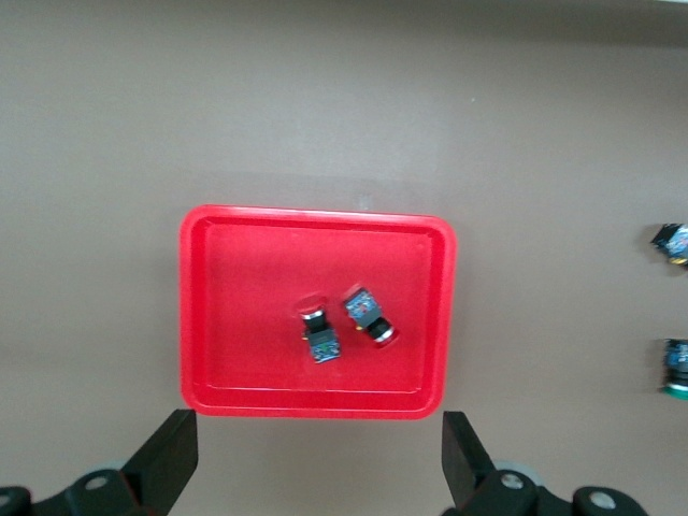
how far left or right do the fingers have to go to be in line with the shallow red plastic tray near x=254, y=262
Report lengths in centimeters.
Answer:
left by 10.8 centimeters
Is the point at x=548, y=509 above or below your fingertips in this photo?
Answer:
below
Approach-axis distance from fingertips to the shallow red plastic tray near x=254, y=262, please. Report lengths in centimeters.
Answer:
36.6 centimeters
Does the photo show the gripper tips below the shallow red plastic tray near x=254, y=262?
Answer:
yes
